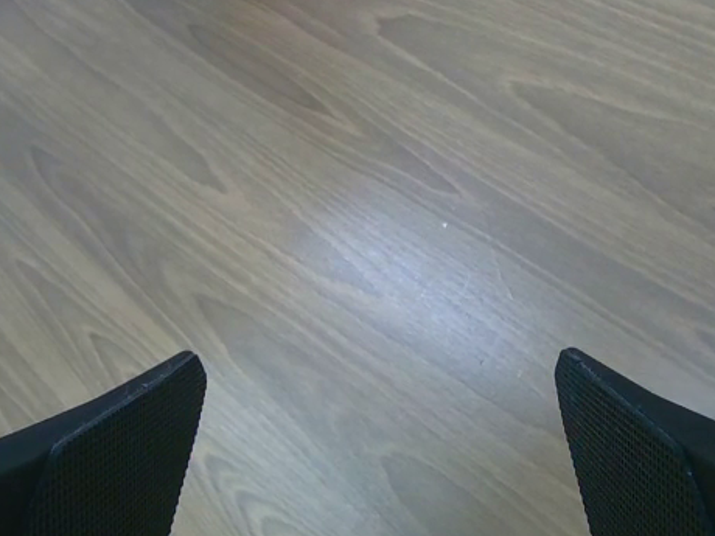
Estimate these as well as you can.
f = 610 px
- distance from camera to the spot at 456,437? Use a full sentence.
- The estimated depth of the spot at 456,437 from the camera is 12.0 in.
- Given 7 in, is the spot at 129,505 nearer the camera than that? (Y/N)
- Y
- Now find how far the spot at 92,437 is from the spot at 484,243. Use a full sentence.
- A straight line from the spot at 484,243 to the spot at 92,437 would be 10.3 in long.
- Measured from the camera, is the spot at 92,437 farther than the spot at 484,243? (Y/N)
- N
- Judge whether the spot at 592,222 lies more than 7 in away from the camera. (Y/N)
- Y
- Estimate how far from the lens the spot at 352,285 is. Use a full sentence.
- The camera is separated from the spot at 352,285 by 13.9 in.
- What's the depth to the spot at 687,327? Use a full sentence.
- The spot at 687,327 has a depth from the camera of 11.0 in.
